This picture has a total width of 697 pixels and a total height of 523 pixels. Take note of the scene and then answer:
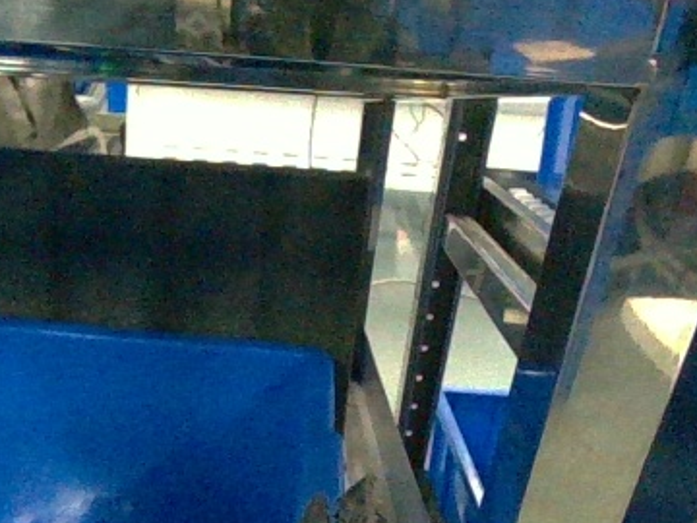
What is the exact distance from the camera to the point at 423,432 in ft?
3.52

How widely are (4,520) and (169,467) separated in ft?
0.44

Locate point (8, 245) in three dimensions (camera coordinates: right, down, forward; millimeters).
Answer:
(-221, -11, 487)

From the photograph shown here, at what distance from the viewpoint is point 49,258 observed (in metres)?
0.49

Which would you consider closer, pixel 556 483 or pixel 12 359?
pixel 556 483

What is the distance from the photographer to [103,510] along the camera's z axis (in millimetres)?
518

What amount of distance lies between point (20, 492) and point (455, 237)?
51.2 centimetres

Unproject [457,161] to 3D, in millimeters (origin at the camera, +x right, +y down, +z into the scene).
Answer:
(118, -109, 891)

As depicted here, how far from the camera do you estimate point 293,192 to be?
0.48m

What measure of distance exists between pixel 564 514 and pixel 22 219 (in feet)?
1.24

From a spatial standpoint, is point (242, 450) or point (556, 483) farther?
point (242, 450)

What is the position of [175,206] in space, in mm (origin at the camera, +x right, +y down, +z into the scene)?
(-110, -34, 484)

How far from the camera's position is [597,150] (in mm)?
220

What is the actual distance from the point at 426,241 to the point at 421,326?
12.7 centimetres

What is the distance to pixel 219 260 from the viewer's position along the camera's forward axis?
493mm

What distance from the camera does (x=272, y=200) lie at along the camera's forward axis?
0.48 meters

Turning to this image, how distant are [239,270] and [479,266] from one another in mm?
320

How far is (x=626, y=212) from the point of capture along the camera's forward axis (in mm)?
214

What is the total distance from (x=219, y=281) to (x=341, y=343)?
89 mm

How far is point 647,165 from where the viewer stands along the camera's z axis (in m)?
0.21
